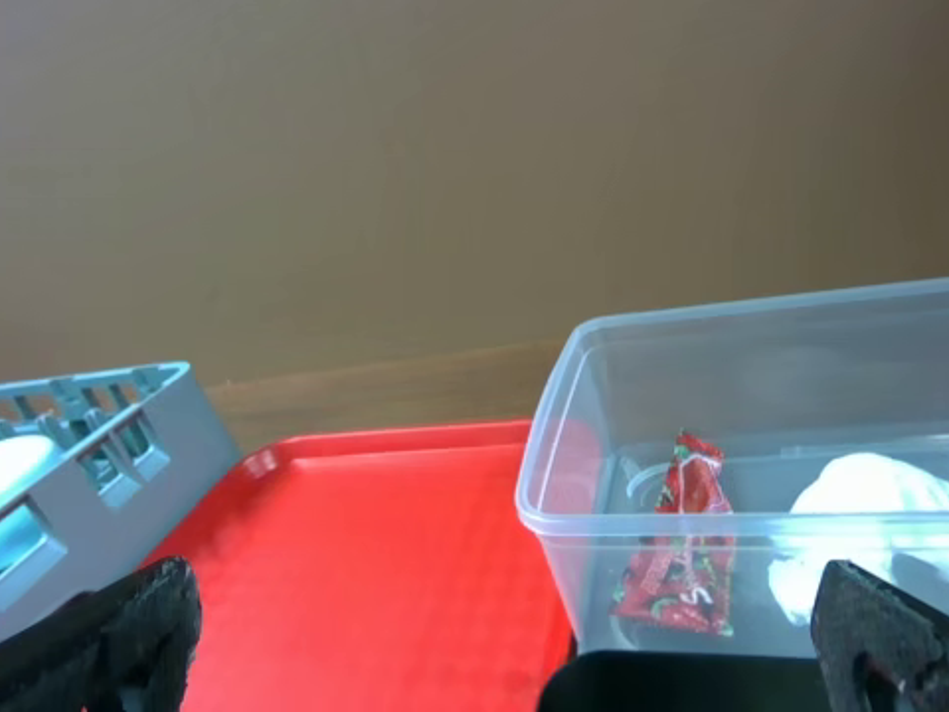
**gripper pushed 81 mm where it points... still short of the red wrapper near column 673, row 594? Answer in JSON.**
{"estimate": true}

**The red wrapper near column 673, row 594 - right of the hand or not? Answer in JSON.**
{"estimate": true}

